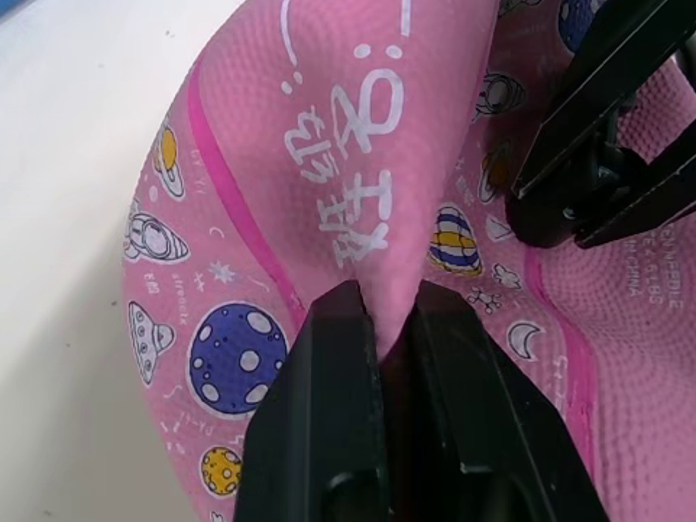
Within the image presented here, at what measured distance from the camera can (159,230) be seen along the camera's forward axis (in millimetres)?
133

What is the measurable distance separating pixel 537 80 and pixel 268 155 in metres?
0.073

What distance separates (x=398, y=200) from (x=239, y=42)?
5.0 centimetres

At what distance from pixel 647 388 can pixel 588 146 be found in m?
0.053

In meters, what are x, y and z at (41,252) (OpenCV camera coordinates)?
(-0.153, -0.004, 0.276)

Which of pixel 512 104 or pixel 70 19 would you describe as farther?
pixel 70 19

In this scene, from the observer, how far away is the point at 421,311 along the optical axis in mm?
78

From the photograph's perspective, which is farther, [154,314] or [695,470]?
[154,314]

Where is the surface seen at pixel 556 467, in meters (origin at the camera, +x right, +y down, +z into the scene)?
(0.022, 0.022, 0.061)

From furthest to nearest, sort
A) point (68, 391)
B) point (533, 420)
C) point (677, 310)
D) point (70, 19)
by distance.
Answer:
point (70, 19)
point (68, 391)
point (677, 310)
point (533, 420)

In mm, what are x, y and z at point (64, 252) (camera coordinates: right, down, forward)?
(-140, -4, 273)

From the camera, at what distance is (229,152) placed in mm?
113

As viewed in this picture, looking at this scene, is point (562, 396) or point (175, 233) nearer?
point (562, 396)

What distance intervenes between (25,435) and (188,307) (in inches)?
6.19

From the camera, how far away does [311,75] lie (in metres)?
0.093

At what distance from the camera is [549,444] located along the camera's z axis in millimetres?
63

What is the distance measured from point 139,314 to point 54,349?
139 mm

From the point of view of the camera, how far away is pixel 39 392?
9.59 inches

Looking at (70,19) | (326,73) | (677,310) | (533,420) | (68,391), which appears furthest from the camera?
(70,19)

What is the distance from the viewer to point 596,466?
0.096m

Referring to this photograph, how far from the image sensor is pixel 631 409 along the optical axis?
0.103 metres

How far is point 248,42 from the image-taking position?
0.339 feet

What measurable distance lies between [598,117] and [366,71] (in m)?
0.063
